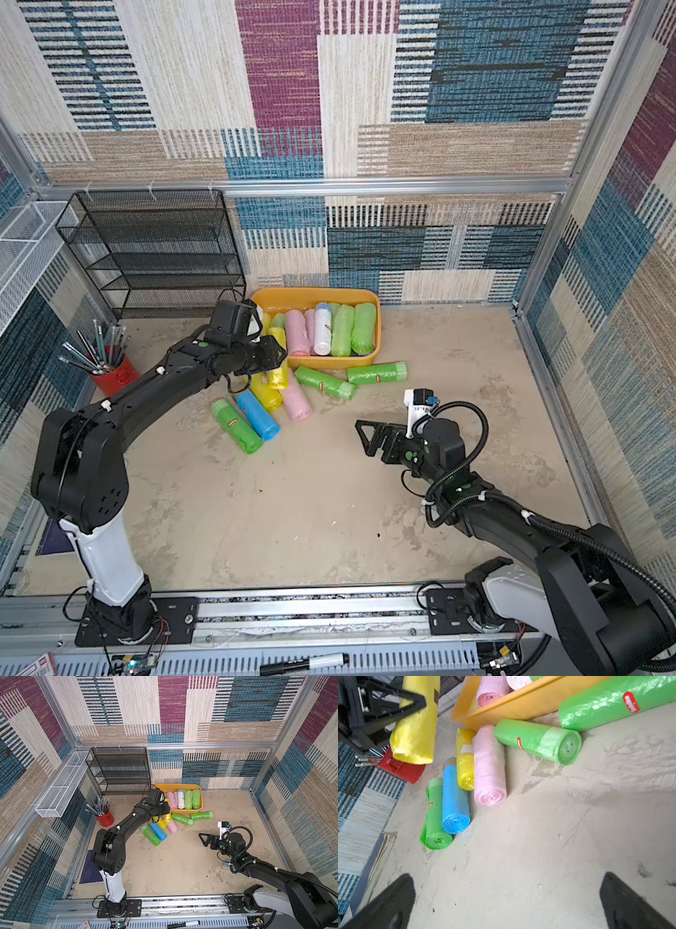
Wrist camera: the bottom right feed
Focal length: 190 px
[request] What translation, sideways and vertical only, points the jaws at the yellow roll @ <415, 725>? [mm]
[reply] 124 mm left, then 30 mm up
[request] How much more must the gripper move forward for its fingers to be level with the yellow roll @ <415, 725>? [mm]
[reply] 196 mm
